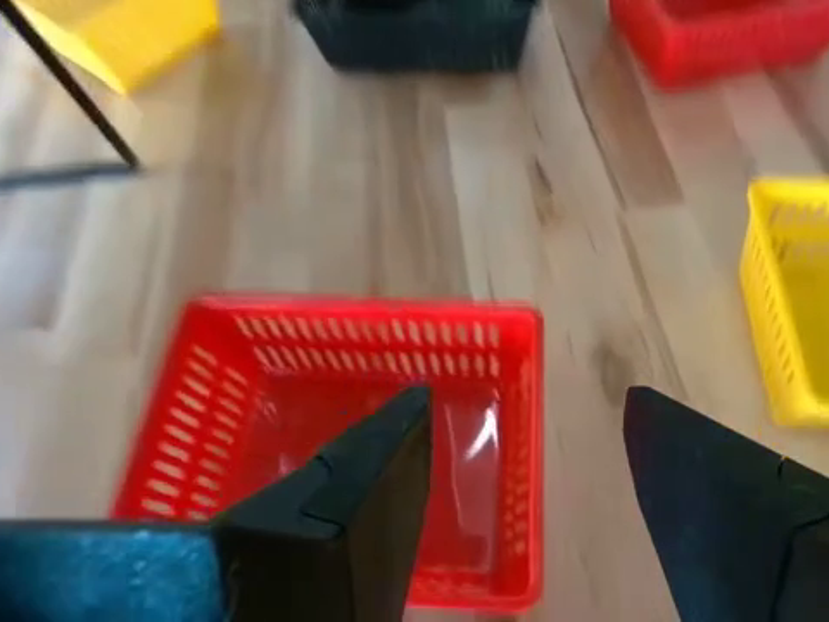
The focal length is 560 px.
- Does the red basket located at (244, 415) appear on the right-hand side relative to the gripper? Answer yes or no.
- no
- how far forward along the gripper's axis is the red basket located at (244, 415) relative to the finger tips
- 136 mm
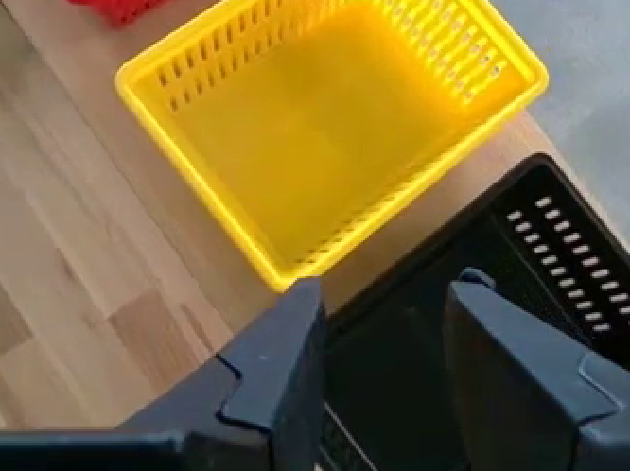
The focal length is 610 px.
- Does the yellow basket located at (330, 110) appear on the right-hand side relative to the gripper? Answer yes or no.
- no
- how far forward along the gripper's axis is the yellow basket located at (330, 110) relative to the finger tips
- 211 mm
